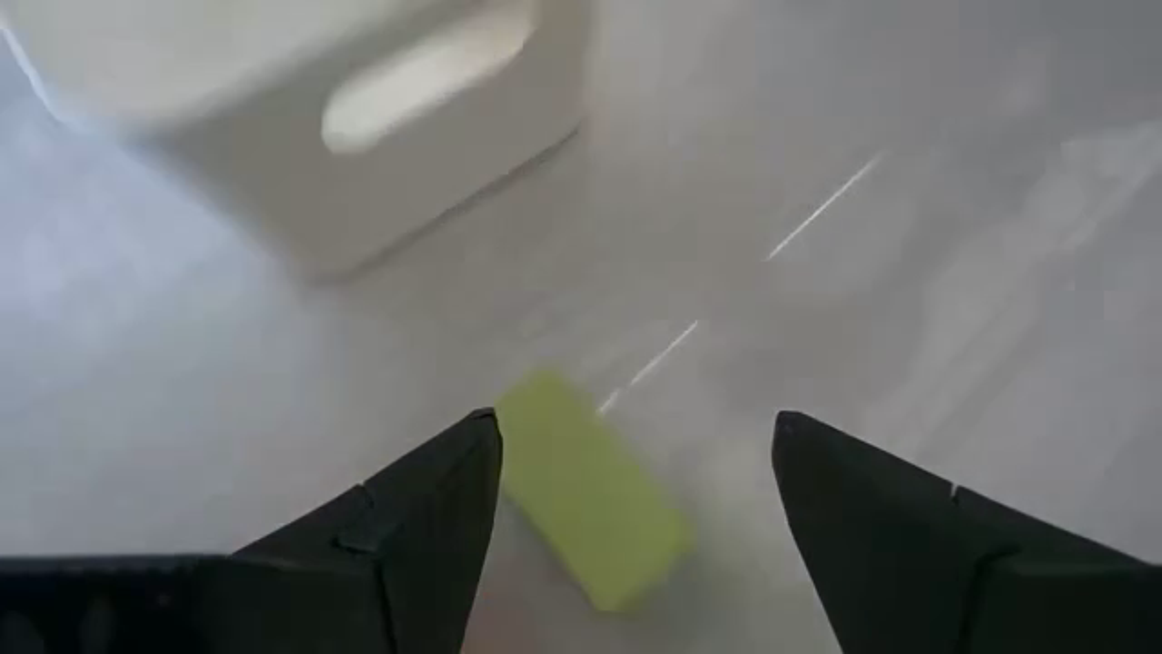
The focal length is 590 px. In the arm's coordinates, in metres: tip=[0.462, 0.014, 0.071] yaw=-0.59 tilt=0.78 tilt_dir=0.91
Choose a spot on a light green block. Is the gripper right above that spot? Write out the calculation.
Light green block: at (590, 489)
Spot straight below the gripper: (613, 481)
Gap right in the image ≈ -0.006 m
Gap up in the image ≈ -0.002 m
Image right, in the arm's axes = (cos(yaw), sin(yaw)) = (cos(-0.59), sin(-0.59)) = (0.831, -0.556)
Image up, in the arm's axes = (-sin(yaw), cos(yaw)) = (0.556, 0.831)
Move = gap right × image right + gap up × image up = -0.006 × (0.831, -0.556) + (-0.002) × (0.556, 0.831) = (-0.006, 0.002) m
Goal = tip + move = (0.462, 0.014) + (-0.006, 0.002) = (0.456, 0.016) m
Length of the move = √((-0.006)² + 0.002²) = 0.006 m
Lined up (within 0.02 m)? 0.006 < 0.02, so yes
